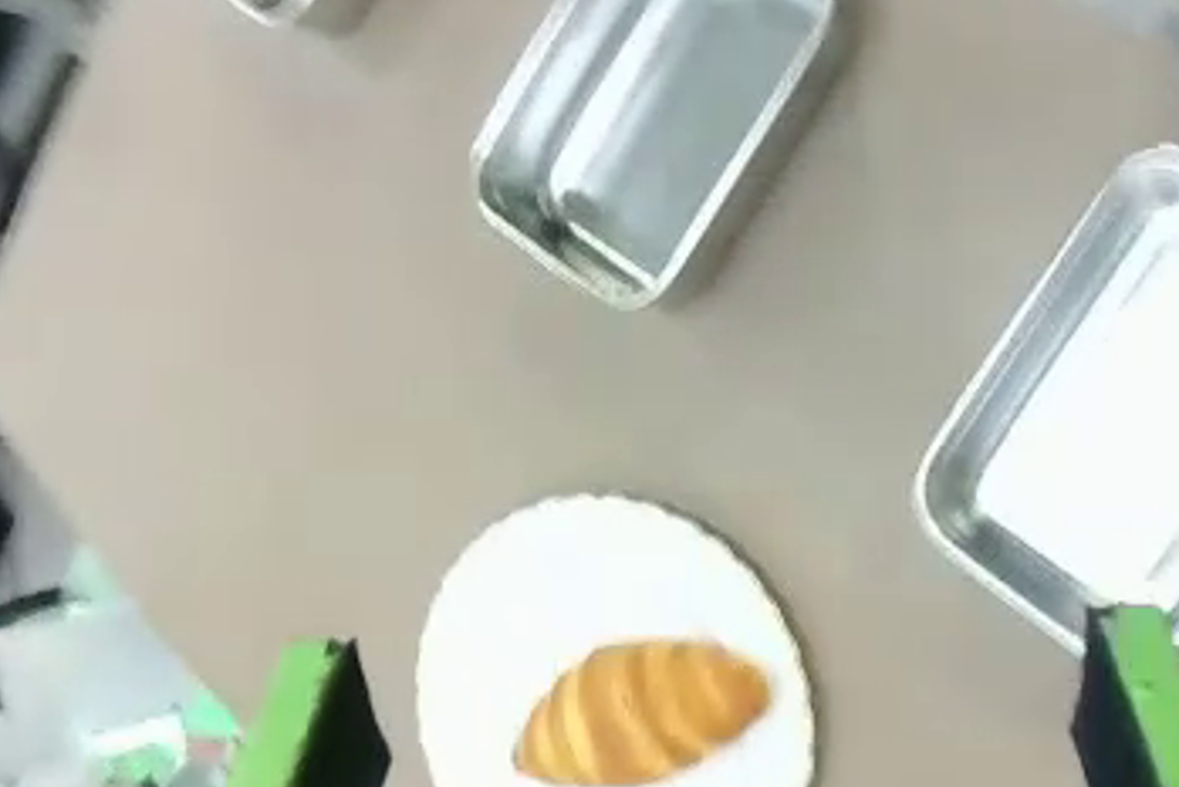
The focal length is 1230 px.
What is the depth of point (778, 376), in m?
0.51
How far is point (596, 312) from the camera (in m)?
0.55
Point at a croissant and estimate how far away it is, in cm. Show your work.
Location: (646, 714)
Opposite edges: (645, 636), (645, 785)
Span in the image = 785 − 636 = 149 px
Physical span ≈ 6.4 cm
Depth = focal length × physical span ÷ span in the image = 1230 × 6.4 ÷ 149 = 52.8 cm
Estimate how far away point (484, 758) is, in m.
0.55
